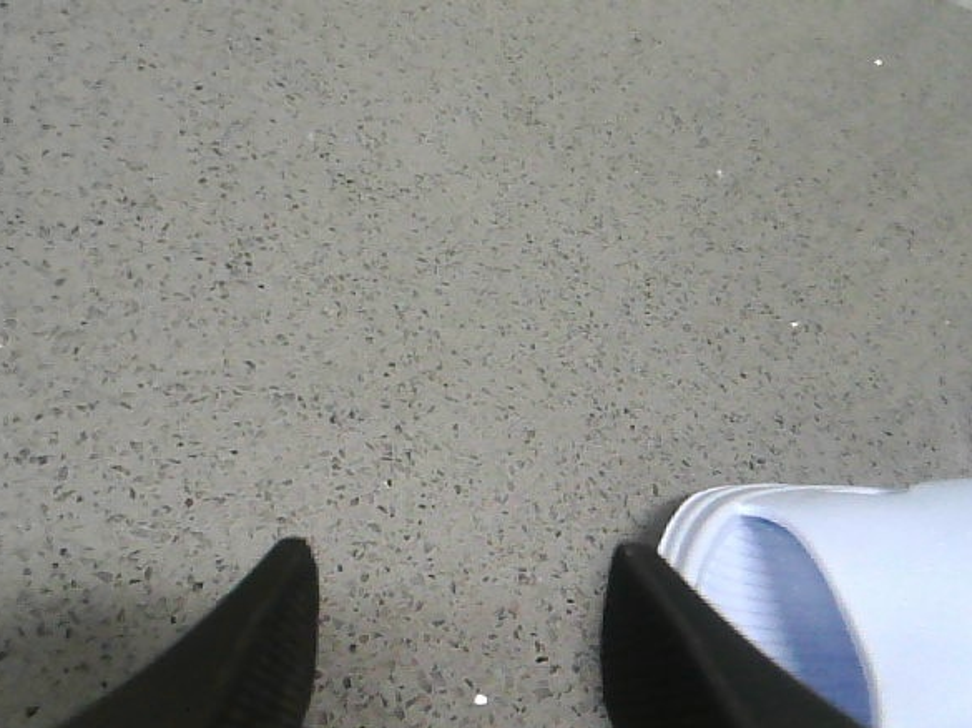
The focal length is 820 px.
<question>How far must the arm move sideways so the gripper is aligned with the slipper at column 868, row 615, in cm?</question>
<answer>10 centimeters right.</answer>
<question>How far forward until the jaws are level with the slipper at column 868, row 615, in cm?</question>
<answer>Approximately 8 centimeters.</answer>
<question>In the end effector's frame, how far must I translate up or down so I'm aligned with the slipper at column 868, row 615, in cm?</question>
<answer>6 centimeters down.</answer>
